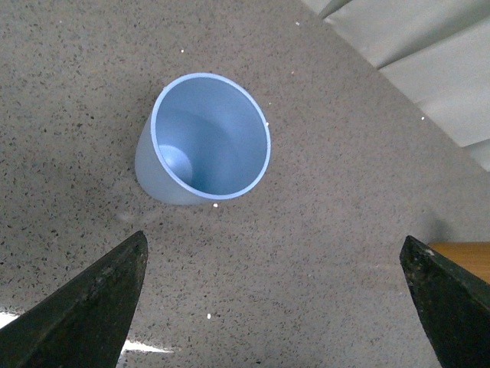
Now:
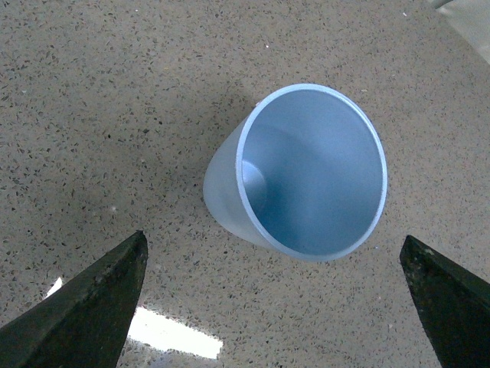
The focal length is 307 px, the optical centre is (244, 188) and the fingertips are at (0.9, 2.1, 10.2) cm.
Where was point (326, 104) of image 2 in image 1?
[219, 91]
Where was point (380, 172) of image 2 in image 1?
[266, 142]
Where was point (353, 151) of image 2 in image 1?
[246, 127]
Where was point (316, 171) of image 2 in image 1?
[225, 147]
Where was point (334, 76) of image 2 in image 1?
[243, 74]
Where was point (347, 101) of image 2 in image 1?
[234, 85]
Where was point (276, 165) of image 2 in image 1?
[195, 145]
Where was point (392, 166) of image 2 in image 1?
[298, 146]
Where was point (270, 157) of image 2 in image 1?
[189, 139]
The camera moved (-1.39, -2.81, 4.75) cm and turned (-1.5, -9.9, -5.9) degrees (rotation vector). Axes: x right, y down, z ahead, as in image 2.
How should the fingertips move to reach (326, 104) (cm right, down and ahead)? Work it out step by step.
Same point in image 1: (219, 91)
Lens distortion: small
With the camera's turn undone = (219, 91) rotated by (1.5, 9.9, 5.9) degrees = (283, 82)
Parallax in x = 283 - 326 = -43 px
Pixels from centre = 283 - 244 = 39 px
Depth = (focal length × move right - pixels from centre × move ahead) / parallax = (307 × (-1.39) - 39 × 4.75) / (-43) = (-426.73 - 185.25) / (-43) = -611.98 / (-43) = 14.2 cm
Right of the camera = (x - centre x) × depth / focal length = (326 - 244) × 14.2 / 307 = 3.8 cm
Down from the camera = (y - centre y) × depth / focal length = (104 - 188) × 14.2 / 307 = -3.9 cm
Offset = (right, down, depth) - fingertips = (3.8, -3.9, 14.2) - (0.9, 2.1, 10.2) = (2.9, -6.0, 4.0) cm
If I closed now, would that point be between the fingertips? no
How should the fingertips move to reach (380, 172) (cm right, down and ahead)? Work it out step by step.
Same point in image 1: (266, 142)
Lens distortion: small
With the camera's turn undone = (266, 142) rotated by (1.5, 9.9, 5.9) degrees = (326, 138)
Parallax in x = 326 - 380 = -54 px
Pixels from centre = 326 - 244 = 82 px
Depth = (focal length × move right - pixels from centre × move ahead) / parallax = (307 × (-1.39) - 82 × 4.75) / (-54) = (-426.73 - 389.5) / (-54) = -816.23 / (-54) = 15.1 cm
Right of the camera = (x - centre x) × depth / focal length = (380 - 244) × 15.1 / 307 = 6.7 cm
Down from the camera = (y - centre y) × depth / focal length = (172 - 188) × 15.1 / 307 = -0.8 cm
Offset = (right, down, depth) - fingertips = (6.7, -0.8, 15.1) - (0.9, 2.1, 10.2) = (5.8, -2.9, 4.9) cm
If I closed now, would that point be between the fingertips? no
